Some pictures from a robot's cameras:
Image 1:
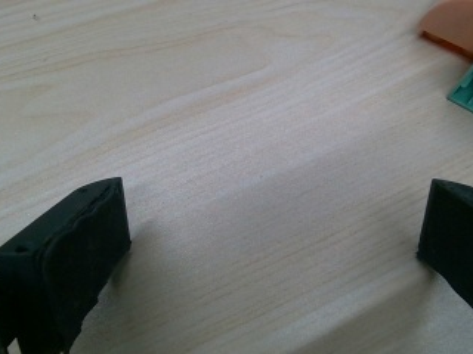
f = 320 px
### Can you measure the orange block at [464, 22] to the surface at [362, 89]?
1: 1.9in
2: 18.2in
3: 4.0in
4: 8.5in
1

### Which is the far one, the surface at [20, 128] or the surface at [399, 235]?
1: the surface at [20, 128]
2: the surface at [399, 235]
1

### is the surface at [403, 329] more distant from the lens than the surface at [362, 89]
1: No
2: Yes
1

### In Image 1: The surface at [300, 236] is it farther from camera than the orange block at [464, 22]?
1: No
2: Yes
1

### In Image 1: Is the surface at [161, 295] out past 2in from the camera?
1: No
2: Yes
2

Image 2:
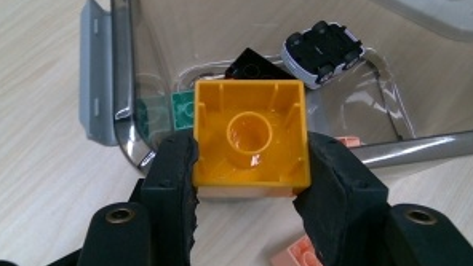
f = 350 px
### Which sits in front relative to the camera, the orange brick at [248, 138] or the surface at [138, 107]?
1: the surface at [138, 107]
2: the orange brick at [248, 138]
2

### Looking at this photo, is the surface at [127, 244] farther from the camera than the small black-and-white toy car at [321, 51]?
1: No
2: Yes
1

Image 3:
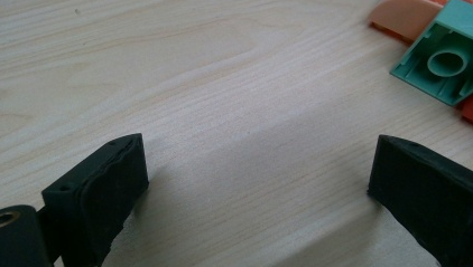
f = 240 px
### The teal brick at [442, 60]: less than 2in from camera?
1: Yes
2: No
2

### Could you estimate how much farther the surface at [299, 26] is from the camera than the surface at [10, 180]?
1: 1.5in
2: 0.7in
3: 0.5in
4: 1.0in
1

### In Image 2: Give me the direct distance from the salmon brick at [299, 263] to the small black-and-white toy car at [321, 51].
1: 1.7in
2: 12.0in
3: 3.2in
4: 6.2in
4

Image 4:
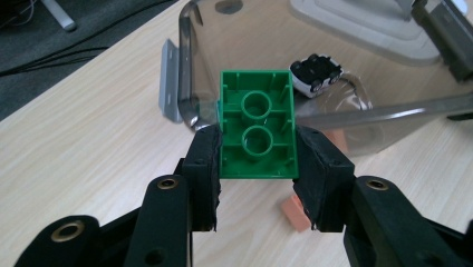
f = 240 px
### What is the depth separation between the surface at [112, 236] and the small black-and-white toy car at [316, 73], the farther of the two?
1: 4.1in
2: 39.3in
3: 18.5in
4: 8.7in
4

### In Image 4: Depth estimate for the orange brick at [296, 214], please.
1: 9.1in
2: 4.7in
1

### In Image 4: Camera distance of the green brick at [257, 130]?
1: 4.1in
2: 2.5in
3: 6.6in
1

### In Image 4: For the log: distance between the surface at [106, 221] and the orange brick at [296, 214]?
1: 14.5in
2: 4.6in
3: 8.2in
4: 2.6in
3

